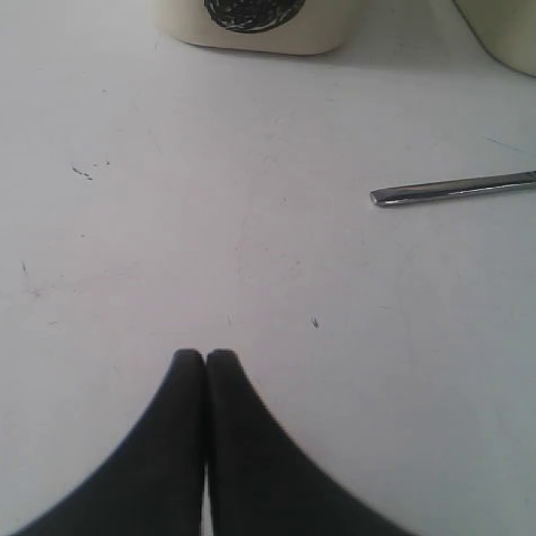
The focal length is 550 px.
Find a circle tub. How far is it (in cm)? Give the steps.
Pixel: (255, 24)
Endpoints: (159, 27), (351, 27)
Size in the image = 351 - 159 = 192 px
Real size ≈ 13.9 cm
Depth = focal length · real size / size in the image = 550 · 13.9 / 192 = 39.8 cm
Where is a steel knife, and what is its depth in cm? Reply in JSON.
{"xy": [461, 187], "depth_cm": 32.9}
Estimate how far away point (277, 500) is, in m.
0.065
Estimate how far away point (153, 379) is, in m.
0.226
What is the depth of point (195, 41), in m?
0.399
